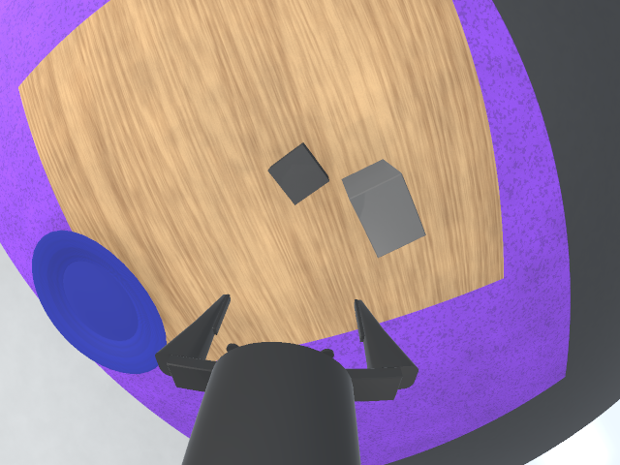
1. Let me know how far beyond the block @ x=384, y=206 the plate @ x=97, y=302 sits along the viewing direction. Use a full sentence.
Seen from the camera, the plate @ x=97, y=302 lies further off than the block @ x=384, y=206 by about 3.7 inches.
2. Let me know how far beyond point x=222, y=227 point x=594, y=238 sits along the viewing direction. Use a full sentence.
Seen from the camera, point x=594, y=238 lies further off than point x=222, y=227 by about 32.6 inches.
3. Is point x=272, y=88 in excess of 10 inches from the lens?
No.
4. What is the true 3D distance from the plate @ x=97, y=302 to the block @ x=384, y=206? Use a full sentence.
The straight-line distance between the plate @ x=97, y=302 and the block @ x=384, y=206 is 12.0 inches.
